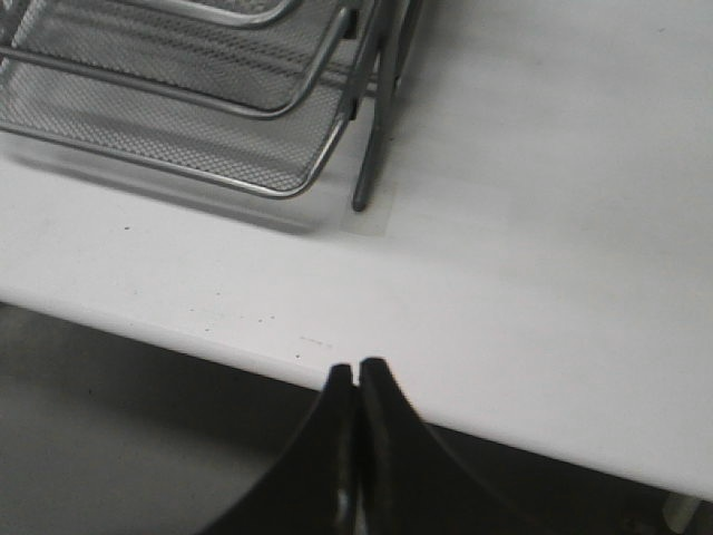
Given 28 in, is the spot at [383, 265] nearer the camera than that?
yes
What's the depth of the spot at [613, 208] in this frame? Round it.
14 in
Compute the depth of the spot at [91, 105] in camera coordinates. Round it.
15 in
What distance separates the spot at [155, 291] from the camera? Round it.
14 in
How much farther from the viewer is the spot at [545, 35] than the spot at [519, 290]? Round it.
3 in
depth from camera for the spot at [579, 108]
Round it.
15 in
